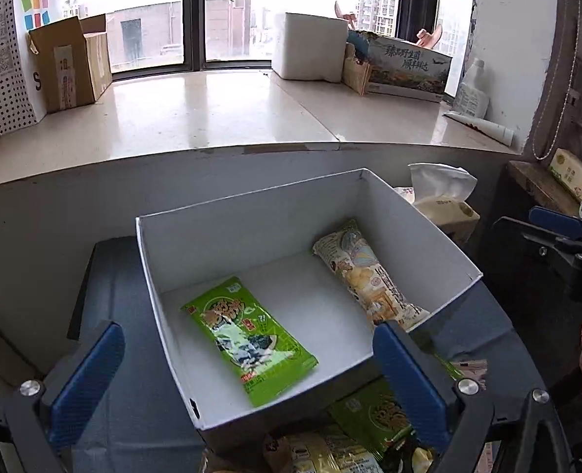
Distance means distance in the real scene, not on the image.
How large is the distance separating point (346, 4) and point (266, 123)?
612mm

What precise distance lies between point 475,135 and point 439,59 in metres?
0.266

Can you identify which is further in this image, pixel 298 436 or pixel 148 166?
pixel 148 166

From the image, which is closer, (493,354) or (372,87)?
(493,354)

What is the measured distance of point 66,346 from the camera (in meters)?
0.532

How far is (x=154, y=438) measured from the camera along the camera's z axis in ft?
0.703

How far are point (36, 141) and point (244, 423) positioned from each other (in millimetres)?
550

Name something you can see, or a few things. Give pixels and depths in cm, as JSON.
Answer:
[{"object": "green seaweed snack bag", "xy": [250, 340], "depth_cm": 29.7}, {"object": "tissue pack", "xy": [443, 200], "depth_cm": 42.1}, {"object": "white open box", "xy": [237, 220], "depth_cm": 32.5}, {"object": "long cream chip bag", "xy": [370, 276], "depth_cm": 33.9}]

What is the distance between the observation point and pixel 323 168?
438 mm

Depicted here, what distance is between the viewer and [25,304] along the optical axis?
41.6 centimetres

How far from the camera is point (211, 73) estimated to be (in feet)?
2.319

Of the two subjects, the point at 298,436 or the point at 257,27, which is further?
the point at 257,27

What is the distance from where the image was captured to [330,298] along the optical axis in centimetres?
36.5

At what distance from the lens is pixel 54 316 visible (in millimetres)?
459

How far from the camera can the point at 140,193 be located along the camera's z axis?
0.368m

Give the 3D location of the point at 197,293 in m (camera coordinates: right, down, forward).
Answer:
(-0.112, 0.069, 0.345)

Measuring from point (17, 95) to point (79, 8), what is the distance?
0.378 m

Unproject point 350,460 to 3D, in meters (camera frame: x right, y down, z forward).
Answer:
(0.052, 0.172, 0.183)
